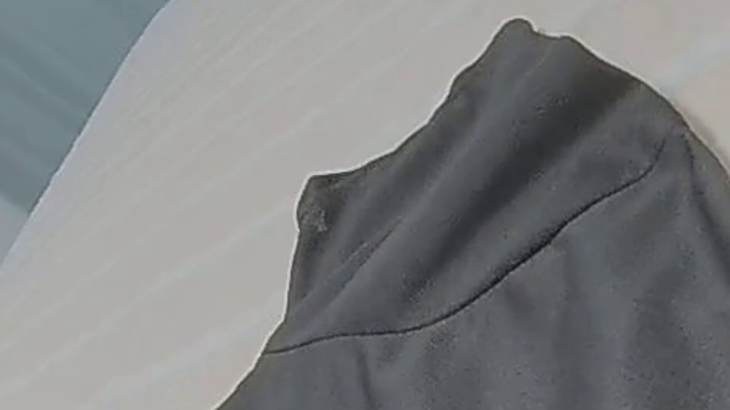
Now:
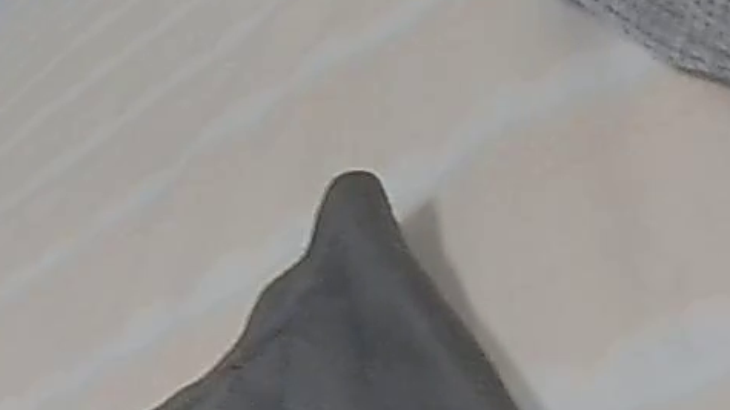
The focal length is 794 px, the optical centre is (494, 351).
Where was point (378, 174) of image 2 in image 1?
[532, 20]
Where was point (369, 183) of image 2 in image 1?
[525, 25]
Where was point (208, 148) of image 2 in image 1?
[427, 34]
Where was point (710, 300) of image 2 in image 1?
[702, 39]
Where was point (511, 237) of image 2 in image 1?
[611, 35]
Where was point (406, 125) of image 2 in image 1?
out of view
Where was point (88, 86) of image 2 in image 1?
[317, 20]
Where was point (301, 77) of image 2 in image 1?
out of view
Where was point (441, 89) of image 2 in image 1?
out of view
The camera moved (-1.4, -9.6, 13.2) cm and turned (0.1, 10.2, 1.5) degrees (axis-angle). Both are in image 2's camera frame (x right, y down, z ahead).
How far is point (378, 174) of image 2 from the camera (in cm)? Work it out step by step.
In image 1: (532, 20)
Lens distortion: too large to triangulate
Depth ≈ 18.9 cm
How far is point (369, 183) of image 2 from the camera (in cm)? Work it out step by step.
In image 1: (525, 25)
Lens distortion: too large to triangulate
Depth ≈ 17.9 cm
